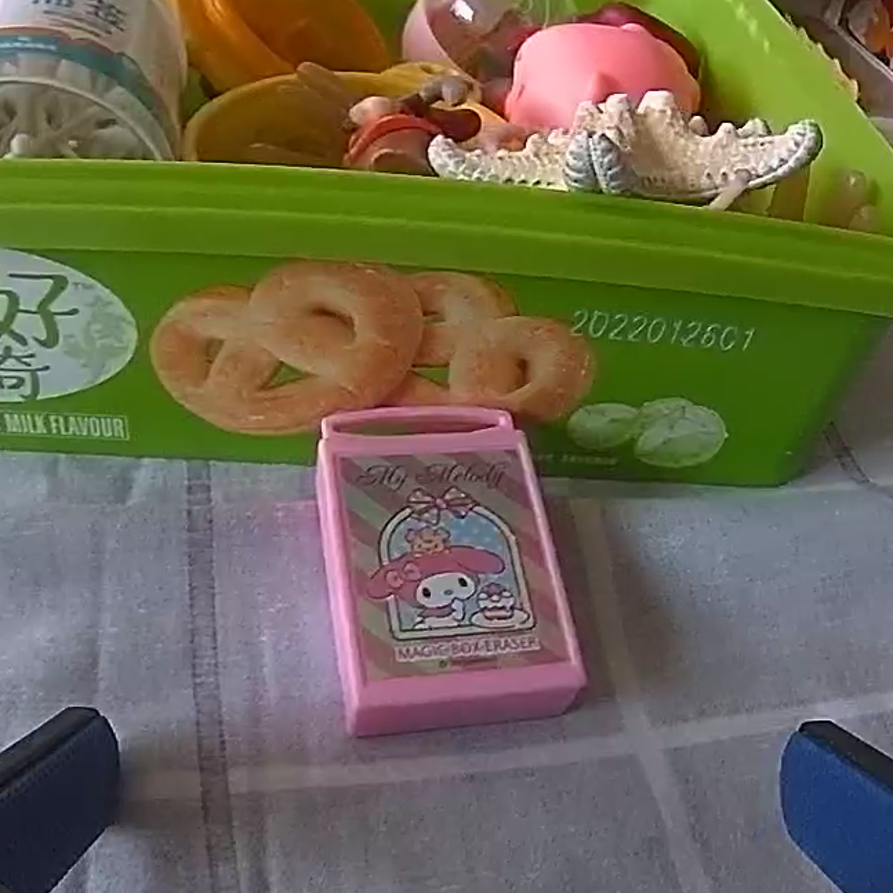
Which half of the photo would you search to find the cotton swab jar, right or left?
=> left
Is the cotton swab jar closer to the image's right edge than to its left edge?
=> no
